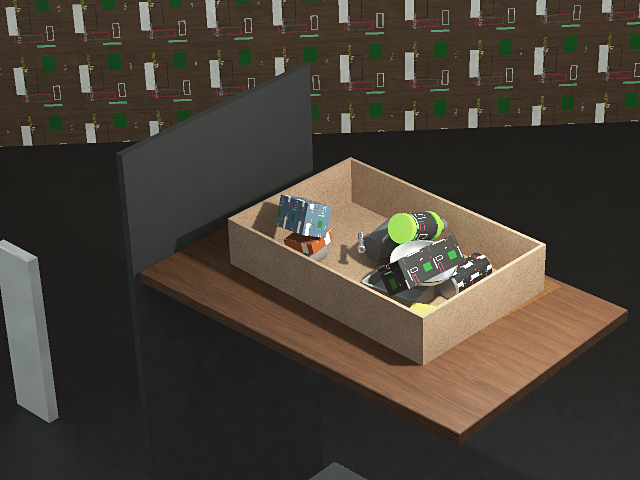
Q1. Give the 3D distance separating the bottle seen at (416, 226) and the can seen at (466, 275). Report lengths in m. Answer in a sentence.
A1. From the bottle seen at (416, 226) to the can seen at (466, 275) it is 0.15 meters.

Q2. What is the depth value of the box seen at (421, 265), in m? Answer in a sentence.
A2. In this image, the depth of the box seen at (421, 265) is roughly 3.63 meters.

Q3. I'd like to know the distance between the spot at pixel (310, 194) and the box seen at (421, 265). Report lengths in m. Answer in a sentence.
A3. The distance of the spot at pixel (310, 194) from the box seen at (421, 265) is about 0.52 meters.

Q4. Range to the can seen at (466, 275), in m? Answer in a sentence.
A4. The depth of the can seen at (466, 275) is 3.78 meters.

